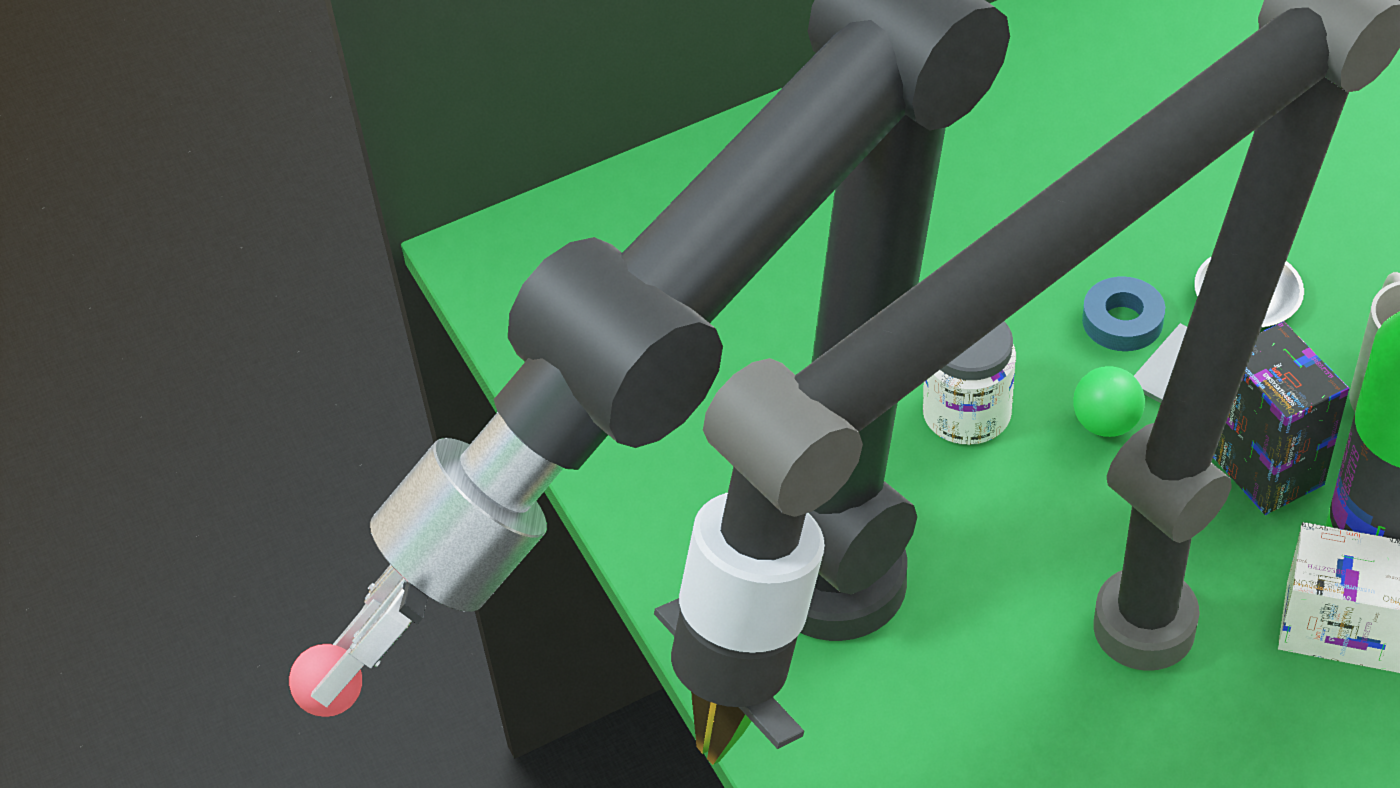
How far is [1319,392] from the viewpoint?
1676mm

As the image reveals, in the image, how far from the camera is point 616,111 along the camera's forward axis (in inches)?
79.43

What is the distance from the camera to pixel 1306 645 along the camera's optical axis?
1.663 m

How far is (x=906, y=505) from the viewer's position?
1.636 metres

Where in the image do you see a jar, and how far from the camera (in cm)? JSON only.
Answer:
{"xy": [973, 391], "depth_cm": 175.9}

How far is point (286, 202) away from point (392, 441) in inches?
19.78

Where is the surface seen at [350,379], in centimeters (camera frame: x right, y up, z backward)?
(-48.3, 2.0, -308.9)

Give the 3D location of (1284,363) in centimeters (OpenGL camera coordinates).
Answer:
(44.3, 2.3, -169.6)

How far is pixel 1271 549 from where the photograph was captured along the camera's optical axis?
1.735 metres

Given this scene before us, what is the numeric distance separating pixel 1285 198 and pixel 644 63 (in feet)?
2.541

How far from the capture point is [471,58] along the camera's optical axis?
1892 mm

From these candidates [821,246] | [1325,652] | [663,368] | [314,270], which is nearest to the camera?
[663,368]

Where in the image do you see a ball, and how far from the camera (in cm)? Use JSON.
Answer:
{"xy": [314, 673], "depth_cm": 131.5}

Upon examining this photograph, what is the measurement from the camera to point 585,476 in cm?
182.1

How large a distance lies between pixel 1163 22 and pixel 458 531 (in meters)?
1.127

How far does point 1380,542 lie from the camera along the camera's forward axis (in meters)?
1.638

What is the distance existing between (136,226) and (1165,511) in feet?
7.037

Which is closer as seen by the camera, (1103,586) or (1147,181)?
(1147,181)
